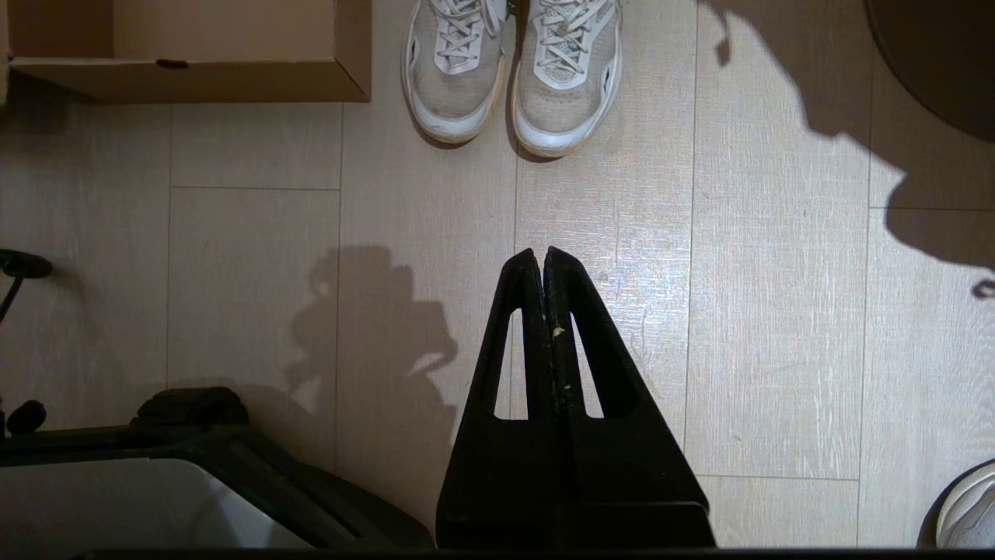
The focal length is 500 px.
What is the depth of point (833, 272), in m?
0.58
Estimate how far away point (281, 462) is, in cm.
40.7
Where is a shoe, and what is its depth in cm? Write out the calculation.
Location: (454, 55)
Opposite edges: (401, 68), (503, 73)
Apparent size = sqrt((503 - 401)^2 + (73 - 68)^2) = 102 px
Physical size ≈ 11.2 cm
Distance = focal length * physical size / apparent size = 500 * 11.2 / 102 = 54.9 cm
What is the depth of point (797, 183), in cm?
57.4
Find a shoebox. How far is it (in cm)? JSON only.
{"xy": [191, 63], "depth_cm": 46.7}
